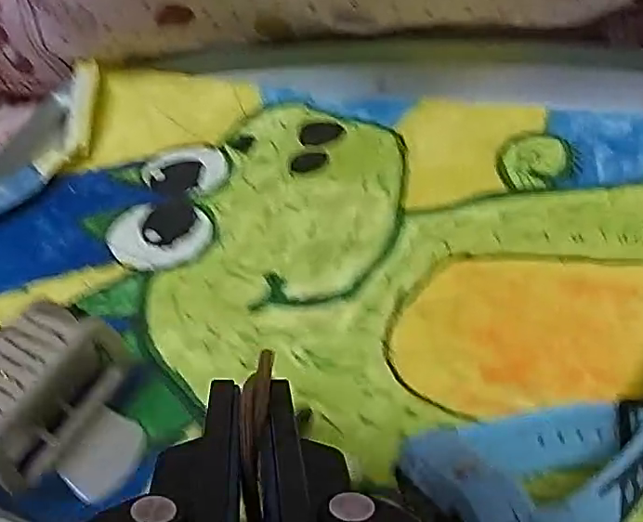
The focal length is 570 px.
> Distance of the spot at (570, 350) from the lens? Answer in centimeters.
About 17.9 centimetres
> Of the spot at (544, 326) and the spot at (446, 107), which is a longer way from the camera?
The spot at (446, 107)
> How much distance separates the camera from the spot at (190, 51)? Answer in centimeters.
About 29.9 centimetres
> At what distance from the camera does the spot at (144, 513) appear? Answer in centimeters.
About 7.3 centimetres
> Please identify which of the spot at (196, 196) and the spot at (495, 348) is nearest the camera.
The spot at (495, 348)
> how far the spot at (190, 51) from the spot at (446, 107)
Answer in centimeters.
About 14.3 centimetres
